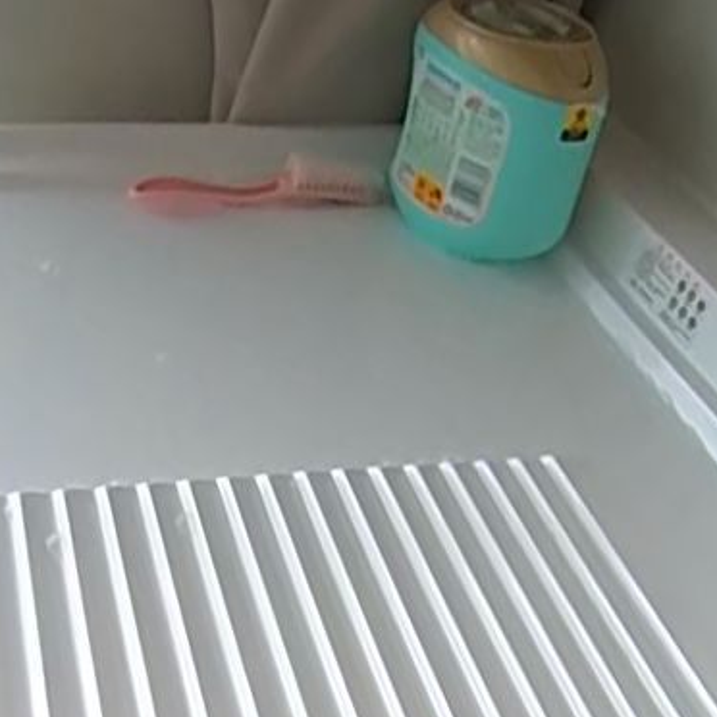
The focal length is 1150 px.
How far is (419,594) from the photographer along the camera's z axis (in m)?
0.635

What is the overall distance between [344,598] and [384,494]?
61 mm

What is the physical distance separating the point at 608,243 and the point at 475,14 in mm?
187

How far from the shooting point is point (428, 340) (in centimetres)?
92.2

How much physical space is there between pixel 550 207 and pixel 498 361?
13.5cm

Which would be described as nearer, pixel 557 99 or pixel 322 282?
pixel 557 99

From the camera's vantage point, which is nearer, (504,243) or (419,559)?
(419,559)

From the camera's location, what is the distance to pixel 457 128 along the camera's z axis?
0.794 m

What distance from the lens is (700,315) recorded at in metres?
0.757

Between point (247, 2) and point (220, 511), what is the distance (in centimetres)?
59.9

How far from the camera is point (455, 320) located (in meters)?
0.907

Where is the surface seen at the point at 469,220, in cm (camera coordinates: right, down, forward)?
(7.8, -9.8, 82.4)

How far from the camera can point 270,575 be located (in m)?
0.625

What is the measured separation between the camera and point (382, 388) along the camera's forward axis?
960 mm

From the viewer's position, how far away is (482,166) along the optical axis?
796 millimetres

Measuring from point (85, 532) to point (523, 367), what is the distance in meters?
0.410

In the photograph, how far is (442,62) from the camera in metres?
0.824

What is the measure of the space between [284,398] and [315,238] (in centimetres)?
16.0

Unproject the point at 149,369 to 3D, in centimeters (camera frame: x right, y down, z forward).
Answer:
(-17.3, 0.9, 94.2)

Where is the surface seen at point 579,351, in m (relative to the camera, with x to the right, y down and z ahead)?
(0.160, -0.005, 0.851)

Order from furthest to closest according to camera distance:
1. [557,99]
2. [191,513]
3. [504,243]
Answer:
[504,243] → [557,99] → [191,513]

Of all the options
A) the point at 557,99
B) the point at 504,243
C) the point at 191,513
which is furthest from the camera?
the point at 504,243
